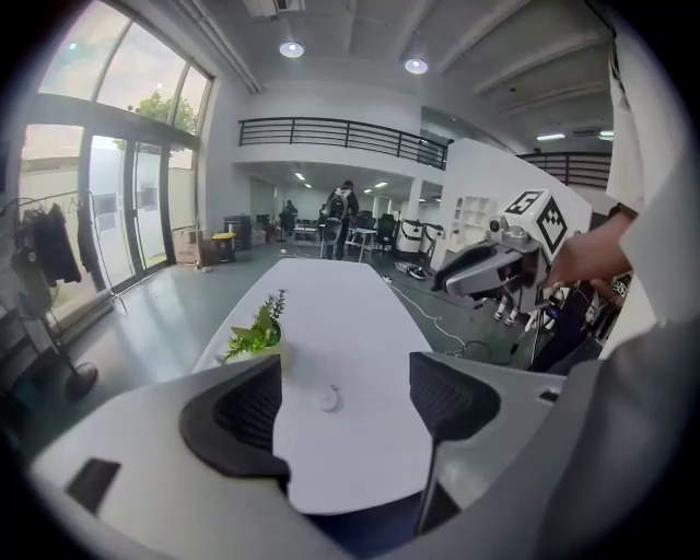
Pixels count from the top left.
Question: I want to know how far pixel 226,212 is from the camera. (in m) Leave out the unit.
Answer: 3.99

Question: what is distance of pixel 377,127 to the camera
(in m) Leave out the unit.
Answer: 3.86

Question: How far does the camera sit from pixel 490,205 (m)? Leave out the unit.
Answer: 2.75

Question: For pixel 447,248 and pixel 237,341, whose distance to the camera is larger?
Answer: pixel 447,248

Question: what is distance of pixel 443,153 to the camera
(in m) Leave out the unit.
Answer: 4.32

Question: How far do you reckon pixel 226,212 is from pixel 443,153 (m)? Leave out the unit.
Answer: 7.13

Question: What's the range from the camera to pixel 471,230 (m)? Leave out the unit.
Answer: 3.25

